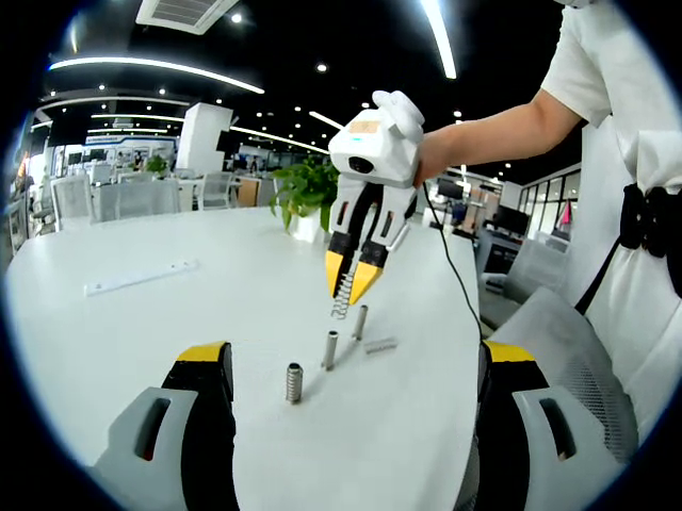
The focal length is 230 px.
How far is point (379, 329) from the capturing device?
1.192ft

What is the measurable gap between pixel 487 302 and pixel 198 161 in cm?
631.7

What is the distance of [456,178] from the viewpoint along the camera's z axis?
18.319 ft

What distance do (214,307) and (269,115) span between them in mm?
6842

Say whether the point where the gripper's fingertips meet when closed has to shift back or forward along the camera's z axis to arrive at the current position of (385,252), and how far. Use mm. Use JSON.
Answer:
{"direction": "forward", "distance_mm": 99}

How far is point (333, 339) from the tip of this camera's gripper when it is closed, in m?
0.134

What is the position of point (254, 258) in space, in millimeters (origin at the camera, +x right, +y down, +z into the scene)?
(-244, 23, 541)

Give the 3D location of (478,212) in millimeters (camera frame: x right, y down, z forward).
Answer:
(3200, -909, 4869)

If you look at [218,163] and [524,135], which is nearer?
[524,135]

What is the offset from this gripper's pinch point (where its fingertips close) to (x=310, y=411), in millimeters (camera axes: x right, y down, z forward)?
(-45, 113, 74)

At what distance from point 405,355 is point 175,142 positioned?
6.943 meters

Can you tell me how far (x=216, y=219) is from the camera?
2.720ft

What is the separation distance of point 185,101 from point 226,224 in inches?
246.62

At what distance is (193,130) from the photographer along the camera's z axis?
13.315 feet

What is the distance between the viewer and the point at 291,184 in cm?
72.3

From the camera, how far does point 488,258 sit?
2331 millimetres

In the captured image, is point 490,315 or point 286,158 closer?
point 490,315

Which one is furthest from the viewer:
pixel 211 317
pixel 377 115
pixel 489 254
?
pixel 489 254

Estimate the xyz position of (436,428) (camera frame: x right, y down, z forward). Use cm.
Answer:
(9.8, 20.2, 17.9)

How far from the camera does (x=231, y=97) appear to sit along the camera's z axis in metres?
4.148

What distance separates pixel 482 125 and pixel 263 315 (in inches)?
16.53

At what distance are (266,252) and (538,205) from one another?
18.843ft

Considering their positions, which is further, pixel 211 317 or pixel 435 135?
pixel 211 317

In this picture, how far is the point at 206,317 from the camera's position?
0.286m

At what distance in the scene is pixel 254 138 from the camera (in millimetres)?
5733

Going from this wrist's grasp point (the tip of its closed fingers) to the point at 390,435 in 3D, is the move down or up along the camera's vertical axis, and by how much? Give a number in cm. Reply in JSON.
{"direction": "down", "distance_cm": 13.5}

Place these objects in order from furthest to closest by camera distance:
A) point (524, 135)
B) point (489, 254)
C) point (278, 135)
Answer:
point (278, 135) > point (489, 254) > point (524, 135)
